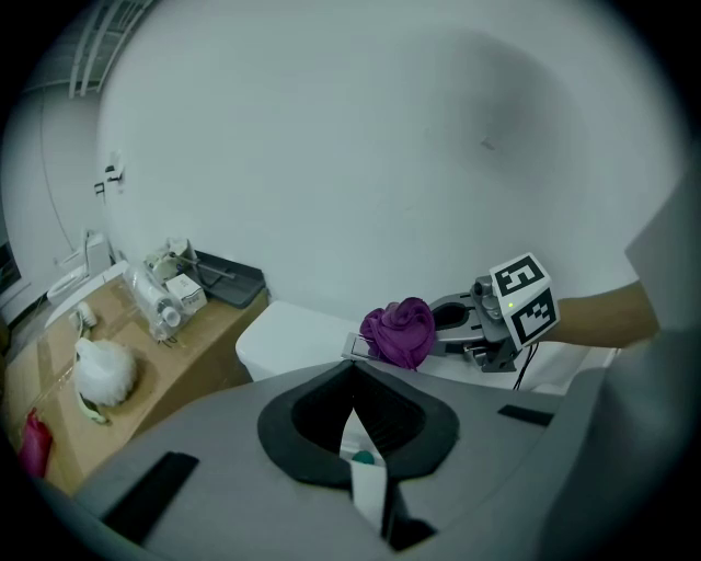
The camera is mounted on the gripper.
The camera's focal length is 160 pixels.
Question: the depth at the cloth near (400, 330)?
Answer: ~0.188 m

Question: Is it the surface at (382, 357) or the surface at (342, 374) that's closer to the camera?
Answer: The surface at (342, 374)

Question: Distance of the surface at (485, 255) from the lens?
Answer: ~0.260 m

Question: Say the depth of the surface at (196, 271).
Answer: ~0.325 m

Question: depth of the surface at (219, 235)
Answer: ~0.379 m

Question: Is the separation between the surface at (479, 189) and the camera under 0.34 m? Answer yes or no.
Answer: Yes

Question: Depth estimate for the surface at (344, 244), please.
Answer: ~0.317 m

